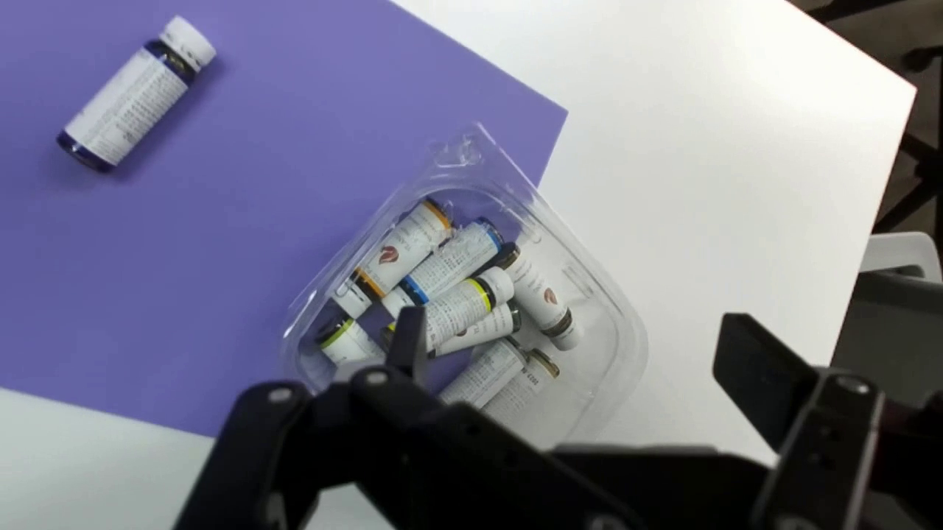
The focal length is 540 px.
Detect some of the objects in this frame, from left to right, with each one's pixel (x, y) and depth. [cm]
small white labeled bottle: [127, 107]; 24.0 cm
purple sheet: [159, 290]; 27.6 cm
small white labeled bottle: [342, 340]; 29.2 cm
small white labeled bottle: [428, 225]; 30.1 cm
small white labeled bottle: [467, 302]; 29.8 cm
clear plastic container: [471, 176]; 32.8 cm
small white labeled bottle: [479, 241]; 31.4 cm
small white labeled bottle: [489, 370]; 32.9 cm
small white labeled bottle: [504, 320]; 32.5 cm
small white labeled bottle: [533, 292]; 33.0 cm
small white labeled bottle: [539, 370]; 34.2 cm
gray chair: [891, 336]; 61.6 cm

